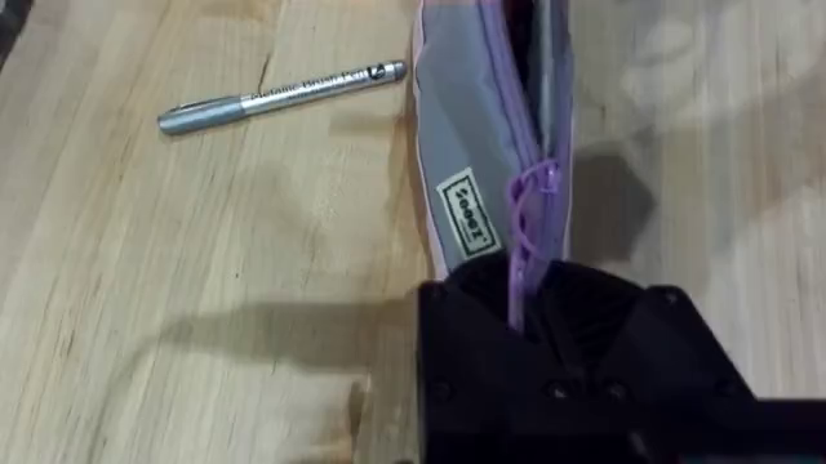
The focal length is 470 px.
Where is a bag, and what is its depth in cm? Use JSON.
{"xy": [484, 142], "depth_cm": 18.7}
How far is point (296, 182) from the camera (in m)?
0.265
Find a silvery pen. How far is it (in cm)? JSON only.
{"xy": [279, 96], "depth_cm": 26.9}
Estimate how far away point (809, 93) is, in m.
0.325
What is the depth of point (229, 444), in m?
0.227
